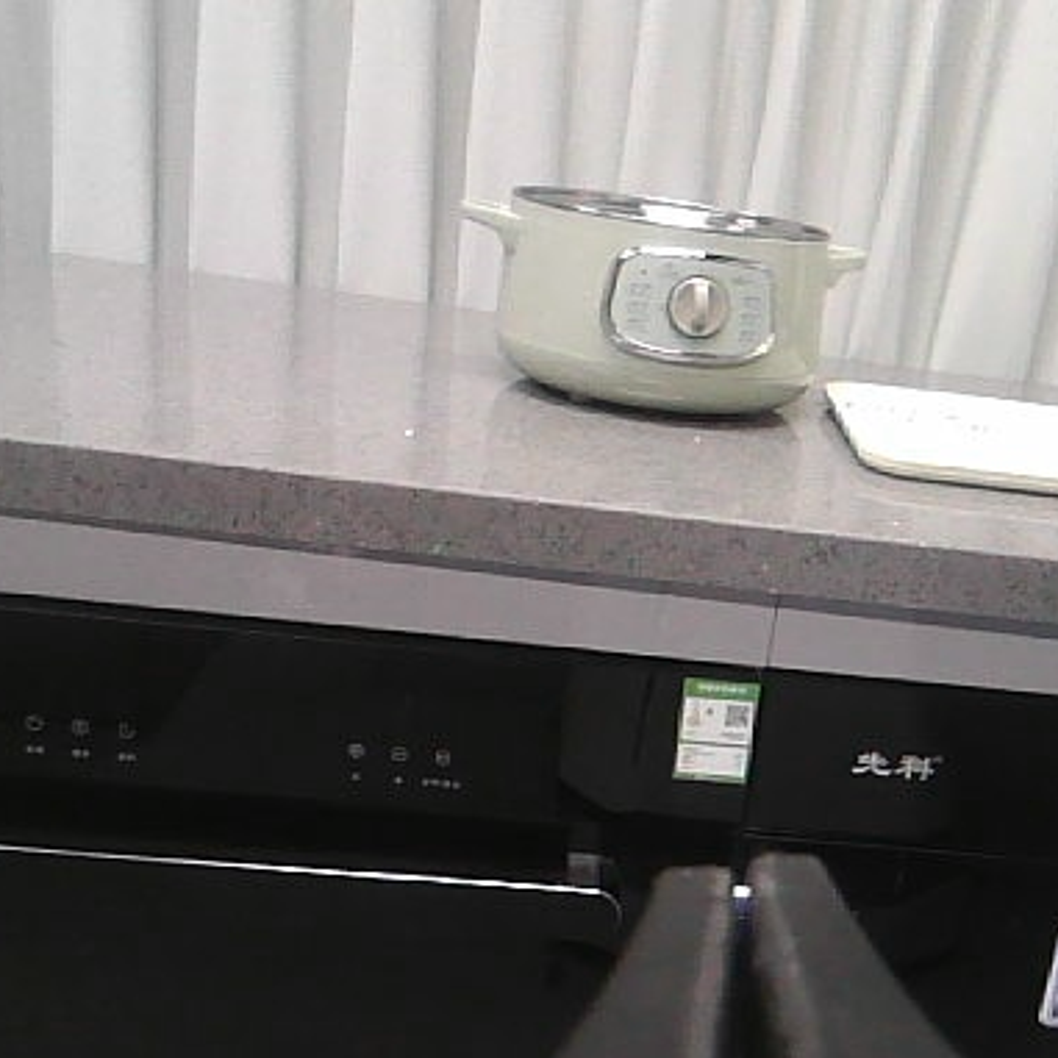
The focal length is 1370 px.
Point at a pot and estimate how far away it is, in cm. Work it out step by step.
Pixel: (645, 304)
Edges: (500, 283), (819, 323)
Size in the image = sqrt((819 - 500)^2 + (323 - 283)^2) = 321 px
True size: about 23.1 cm
Depth = focal length * true size / size in the image = 1370 * 23.1 / 321 = 98.6 cm
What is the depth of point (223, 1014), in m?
0.84
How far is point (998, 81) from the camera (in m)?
1.30
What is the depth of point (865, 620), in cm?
79.1
